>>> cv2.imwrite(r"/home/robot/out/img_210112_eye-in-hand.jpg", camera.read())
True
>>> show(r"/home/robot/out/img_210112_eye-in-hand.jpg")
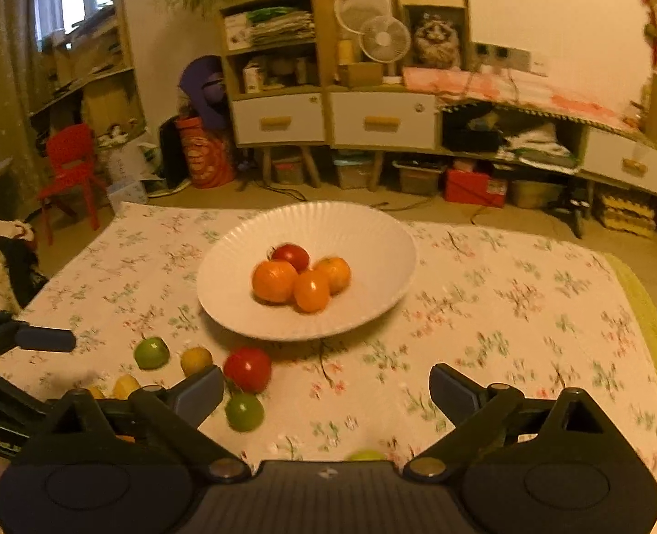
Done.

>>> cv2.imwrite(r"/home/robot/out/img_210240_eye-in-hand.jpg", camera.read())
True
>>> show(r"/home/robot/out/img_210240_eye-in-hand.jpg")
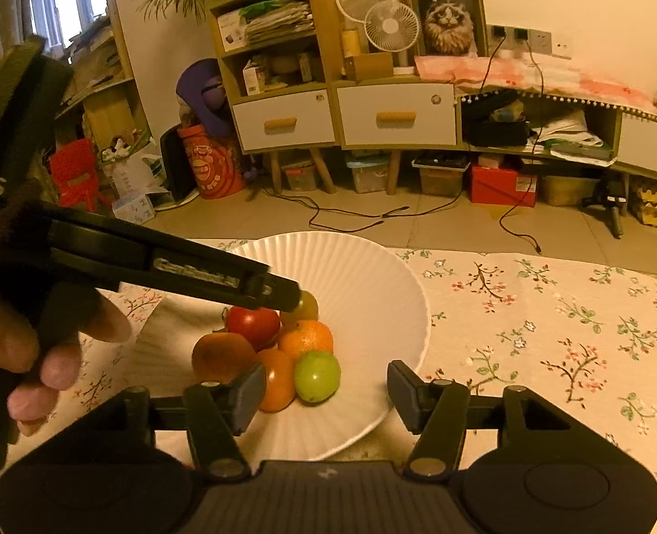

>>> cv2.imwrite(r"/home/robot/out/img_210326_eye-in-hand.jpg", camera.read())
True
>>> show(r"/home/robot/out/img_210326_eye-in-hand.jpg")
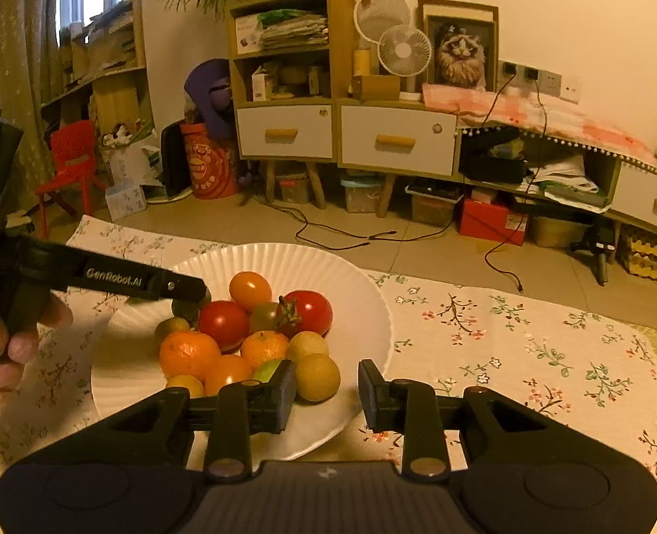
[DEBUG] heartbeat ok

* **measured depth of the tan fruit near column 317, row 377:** 17.5 cm.
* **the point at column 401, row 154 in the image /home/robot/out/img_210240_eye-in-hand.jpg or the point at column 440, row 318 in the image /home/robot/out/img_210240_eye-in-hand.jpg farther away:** The point at column 401, row 154 in the image /home/robot/out/img_210240_eye-in-hand.jpg.
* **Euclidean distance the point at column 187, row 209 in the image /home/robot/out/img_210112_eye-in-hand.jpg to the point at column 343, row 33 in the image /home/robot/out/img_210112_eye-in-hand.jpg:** 104.6 cm.
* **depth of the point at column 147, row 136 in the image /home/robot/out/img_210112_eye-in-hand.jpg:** 151.8 cm.
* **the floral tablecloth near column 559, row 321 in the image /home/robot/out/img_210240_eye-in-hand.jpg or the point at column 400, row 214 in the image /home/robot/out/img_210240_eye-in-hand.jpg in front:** The floral tablecloth near column 559, row 321 in the image /home/robot/out/img_210240_eye-in-hand.jpg.
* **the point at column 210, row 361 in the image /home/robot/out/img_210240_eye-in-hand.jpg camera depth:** 19.9 cm.
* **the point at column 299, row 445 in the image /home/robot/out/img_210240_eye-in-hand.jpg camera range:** 15.4 cm.
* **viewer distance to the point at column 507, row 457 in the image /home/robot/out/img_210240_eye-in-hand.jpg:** 5.0 cm.
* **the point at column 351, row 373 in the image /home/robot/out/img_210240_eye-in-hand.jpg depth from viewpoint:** 20.6 cm.
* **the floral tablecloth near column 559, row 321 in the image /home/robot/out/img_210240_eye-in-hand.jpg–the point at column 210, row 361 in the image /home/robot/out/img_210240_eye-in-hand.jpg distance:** 25.3 cm.
